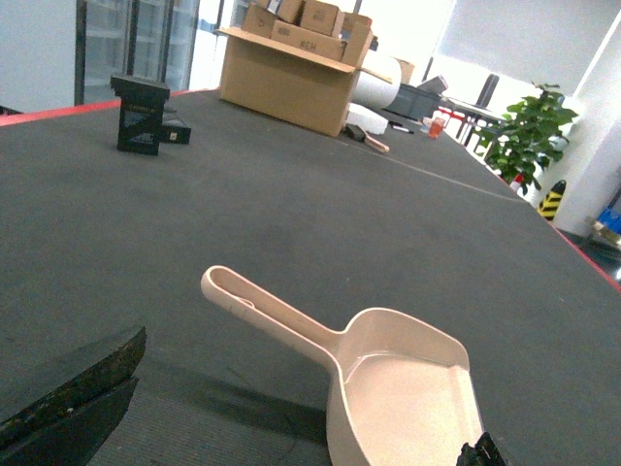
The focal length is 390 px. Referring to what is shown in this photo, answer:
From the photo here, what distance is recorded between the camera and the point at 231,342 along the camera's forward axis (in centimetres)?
39.9

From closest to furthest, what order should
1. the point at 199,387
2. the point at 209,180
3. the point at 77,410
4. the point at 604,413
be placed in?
the point at 77,410
the point at 199,387
the point at 604,413
the point at 209,180

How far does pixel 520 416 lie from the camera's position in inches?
17.51

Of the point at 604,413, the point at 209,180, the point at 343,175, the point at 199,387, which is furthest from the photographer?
the point at 343,175

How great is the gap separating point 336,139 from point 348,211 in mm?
689

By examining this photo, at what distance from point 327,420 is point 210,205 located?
0.447 m

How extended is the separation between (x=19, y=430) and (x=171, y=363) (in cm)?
30.6

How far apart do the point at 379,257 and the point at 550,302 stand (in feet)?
1.182

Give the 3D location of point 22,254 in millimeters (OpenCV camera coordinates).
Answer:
(-322, 10, 422)

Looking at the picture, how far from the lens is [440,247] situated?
82.5 centimetres

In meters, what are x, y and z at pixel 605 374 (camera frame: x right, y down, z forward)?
(0.426, 0.193, 0.582)

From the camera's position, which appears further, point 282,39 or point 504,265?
point 282,39

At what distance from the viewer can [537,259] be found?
0.954m

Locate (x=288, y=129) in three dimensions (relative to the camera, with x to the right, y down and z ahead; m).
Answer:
(-0.110, -0.405, 1.371)

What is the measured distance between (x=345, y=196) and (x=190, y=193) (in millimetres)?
372

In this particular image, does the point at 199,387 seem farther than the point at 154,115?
No

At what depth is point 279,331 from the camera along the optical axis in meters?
0.319

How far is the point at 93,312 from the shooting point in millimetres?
379

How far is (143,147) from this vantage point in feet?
2.551

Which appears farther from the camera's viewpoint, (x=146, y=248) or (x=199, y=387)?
(x=146, y=248)

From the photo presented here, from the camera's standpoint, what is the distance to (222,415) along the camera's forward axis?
0.321 meters

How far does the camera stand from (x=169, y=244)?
52.8 cm

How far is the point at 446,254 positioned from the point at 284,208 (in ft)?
1.116
